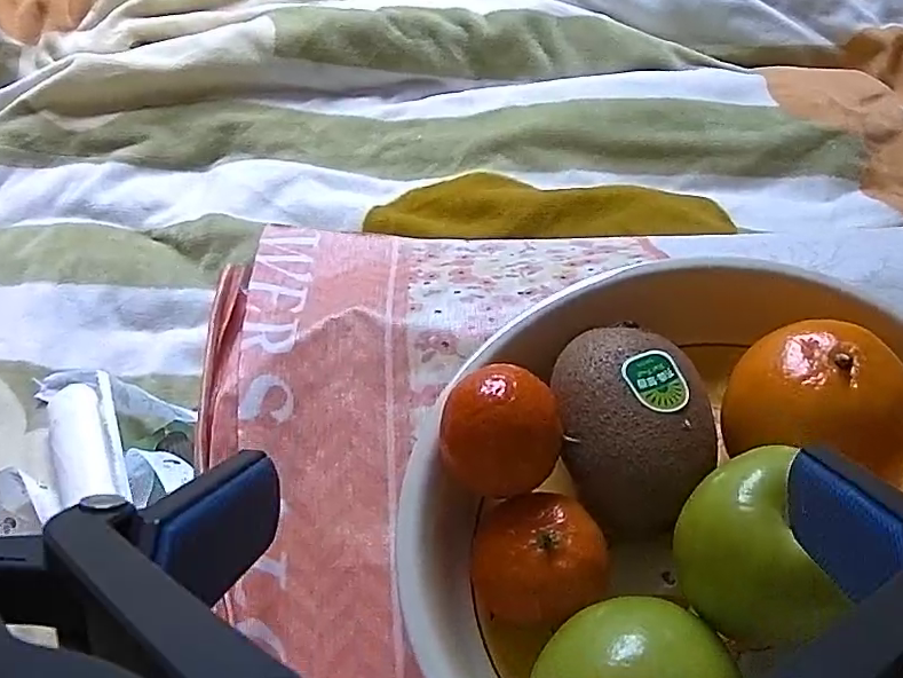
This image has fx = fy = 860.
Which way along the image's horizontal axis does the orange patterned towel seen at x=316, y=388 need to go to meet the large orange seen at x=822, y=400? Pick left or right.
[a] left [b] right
[b] right
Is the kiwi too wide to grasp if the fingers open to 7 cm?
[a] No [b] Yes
[a] No
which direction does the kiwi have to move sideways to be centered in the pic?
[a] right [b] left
[b] left
